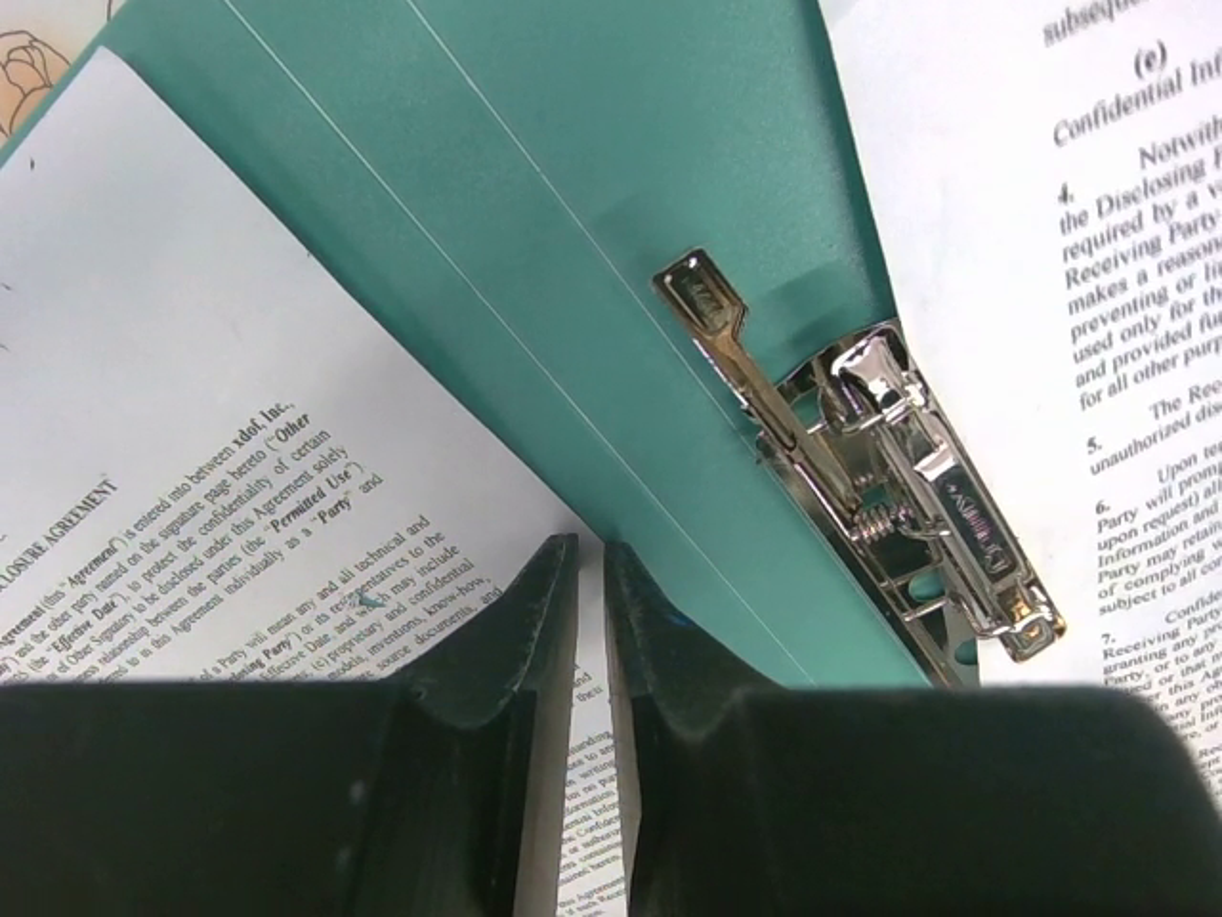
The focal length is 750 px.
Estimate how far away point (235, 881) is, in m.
0.028
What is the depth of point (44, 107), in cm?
11.3
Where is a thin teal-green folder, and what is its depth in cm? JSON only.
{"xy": [493, 167], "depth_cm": 11.6}
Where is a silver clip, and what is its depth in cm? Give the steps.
Location: (881, 472)
Edges: (796, 496), (938, 405)
Size in the image = √((938 − 796)² + (496 − 405)²) = 169 px
Actual size ≈ 2.9 cm
Depth = focal length × actual size ÷ size in the image = 750 × 2.9 ÷ 169 = 12.9 cm
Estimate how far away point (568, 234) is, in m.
0.120
